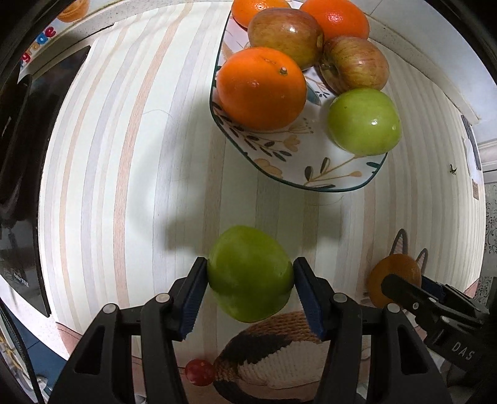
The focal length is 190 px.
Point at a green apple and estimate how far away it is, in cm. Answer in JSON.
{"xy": [249, 268], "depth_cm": 9.5}
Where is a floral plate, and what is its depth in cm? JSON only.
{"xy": [299, 156], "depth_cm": 13.8}
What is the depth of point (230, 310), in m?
0.101
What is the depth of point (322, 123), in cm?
14.6
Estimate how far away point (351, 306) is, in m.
0.068
